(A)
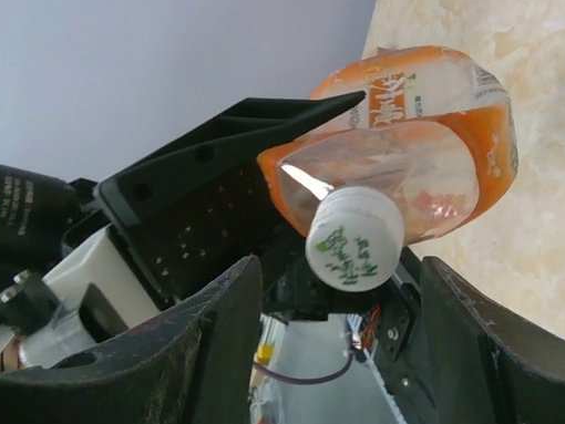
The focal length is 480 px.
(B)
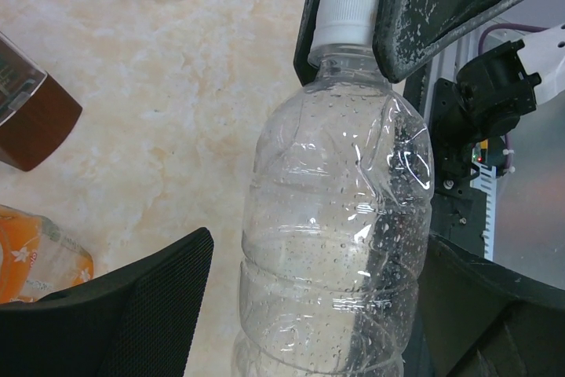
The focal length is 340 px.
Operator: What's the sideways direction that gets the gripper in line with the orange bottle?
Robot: left
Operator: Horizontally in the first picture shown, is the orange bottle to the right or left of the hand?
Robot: right
